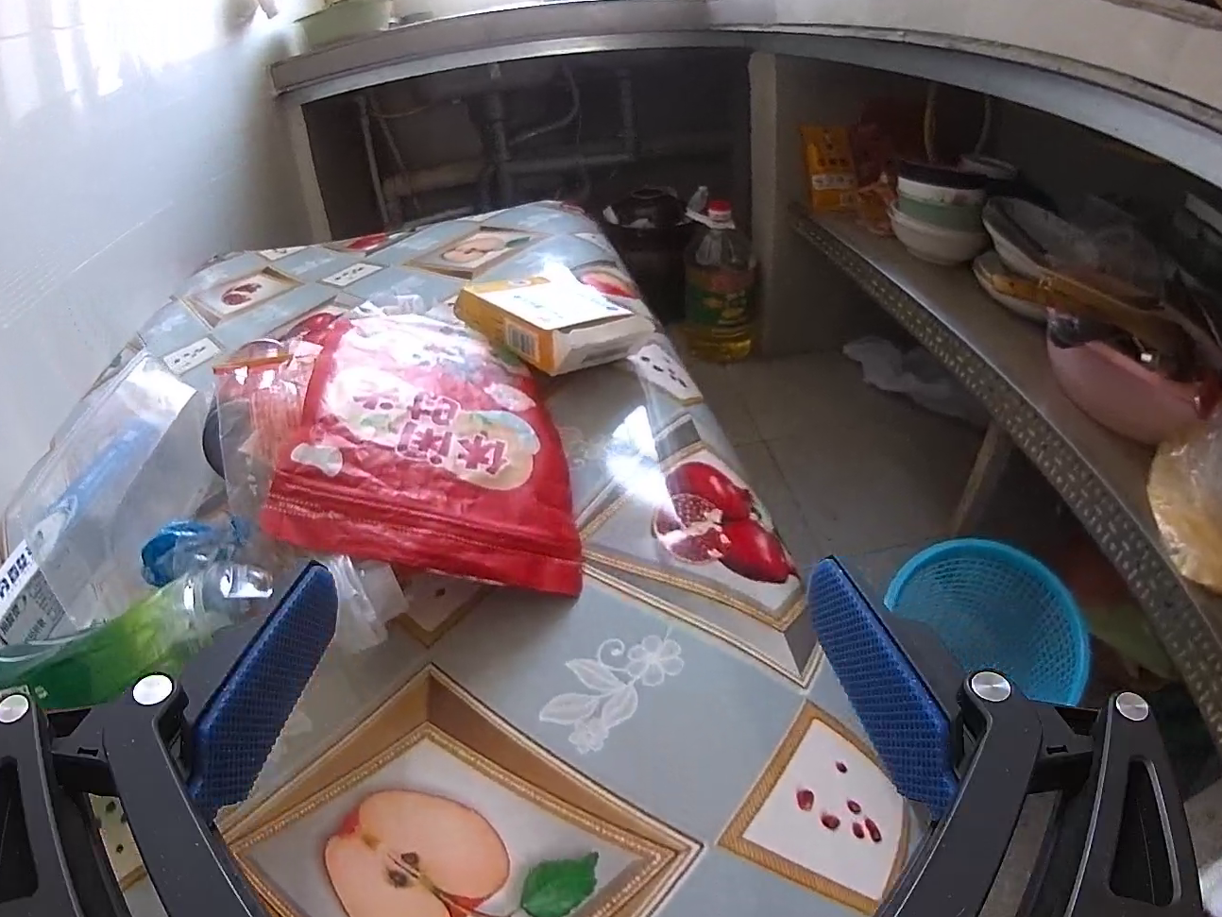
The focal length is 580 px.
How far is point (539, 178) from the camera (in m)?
1.479
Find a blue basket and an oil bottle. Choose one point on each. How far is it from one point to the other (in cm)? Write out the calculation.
Blue basket: pixel (987, 618), depth ≈ 54.0 cm
Oil bottle: pixel (718, 297), depth ≈ 115.4 cm
Difference across the image ≈ 52.1 cm
Depth difference = 115.4 - 54.0 = 61.4 cm
Distance = √(difference across the image² + depth difference²) = √(52.1² + 61.4²) = 80.5 cm
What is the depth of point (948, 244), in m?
0.711
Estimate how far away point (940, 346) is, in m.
0.639
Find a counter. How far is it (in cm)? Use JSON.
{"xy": [940, 23], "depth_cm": 38.1}
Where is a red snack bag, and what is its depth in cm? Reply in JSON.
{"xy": [430, 457], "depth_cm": 25.4}
